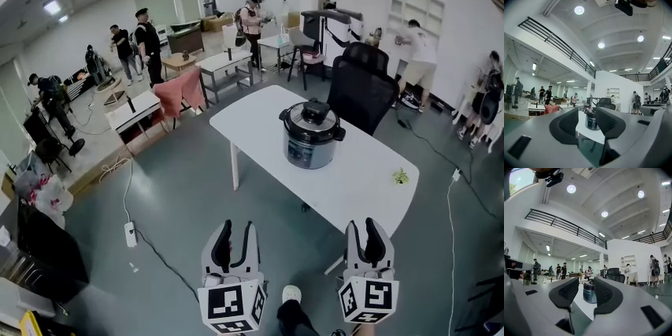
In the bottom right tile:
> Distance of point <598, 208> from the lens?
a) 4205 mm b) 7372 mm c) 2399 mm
a)
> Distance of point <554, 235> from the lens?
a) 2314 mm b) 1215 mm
a)
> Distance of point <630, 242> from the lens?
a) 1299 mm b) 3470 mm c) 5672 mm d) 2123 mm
b)
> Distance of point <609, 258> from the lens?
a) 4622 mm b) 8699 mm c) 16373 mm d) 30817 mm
a)
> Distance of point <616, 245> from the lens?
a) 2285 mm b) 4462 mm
b)
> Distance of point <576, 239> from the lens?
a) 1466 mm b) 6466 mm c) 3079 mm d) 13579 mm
c)
